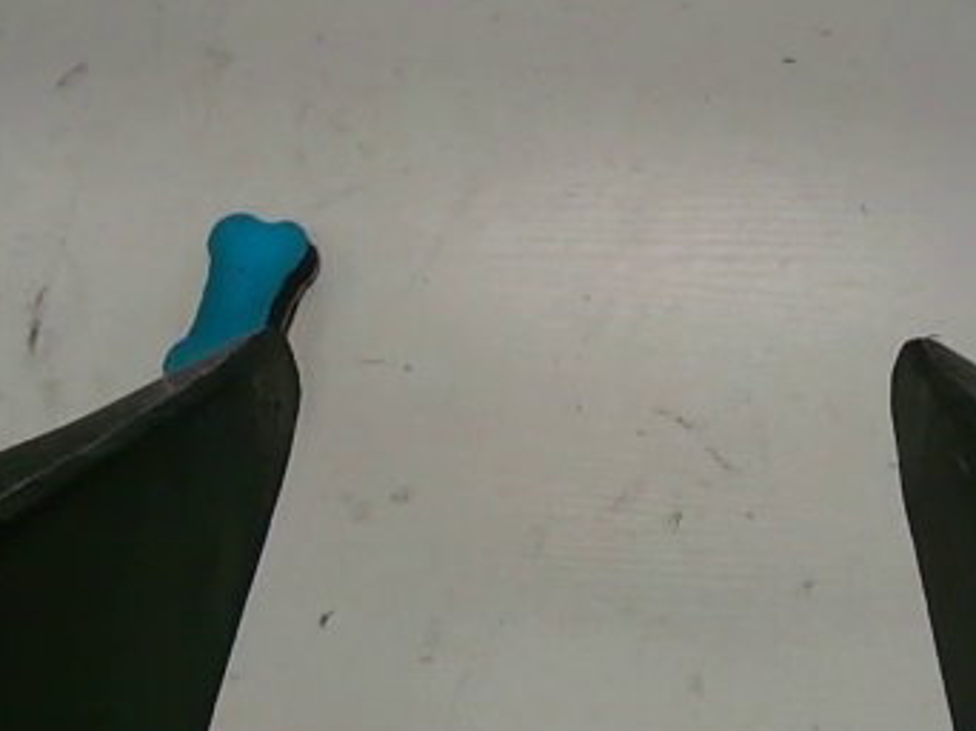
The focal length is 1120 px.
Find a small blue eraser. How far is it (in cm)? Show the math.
Location: (241, 286)
Opposite edges: (202, 288), (288, 319)
Span in the image = √((288 − 202)² + (319 − 288)²) = 91 px
True span ≈ 3.3 cm
Distance = focal length × true span ÷ span in the image = 1120 × 3.3 ÷ 91 = 40.6 cm
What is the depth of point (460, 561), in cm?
39.5
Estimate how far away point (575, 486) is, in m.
0.405
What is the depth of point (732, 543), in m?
0.396
